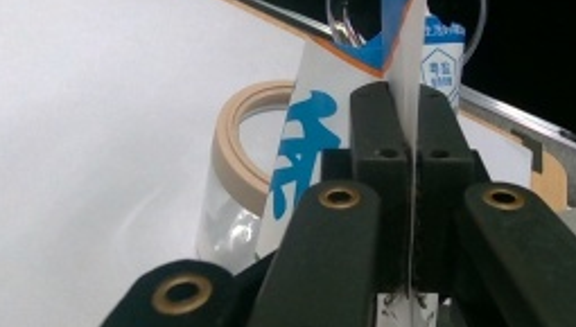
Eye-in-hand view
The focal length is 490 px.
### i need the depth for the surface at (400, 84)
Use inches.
3.9

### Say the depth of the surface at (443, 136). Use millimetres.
90

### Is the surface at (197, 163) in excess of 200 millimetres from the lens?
yes

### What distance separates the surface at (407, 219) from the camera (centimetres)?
8.8

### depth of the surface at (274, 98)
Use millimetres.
246

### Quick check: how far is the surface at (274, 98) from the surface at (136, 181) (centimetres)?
11.1

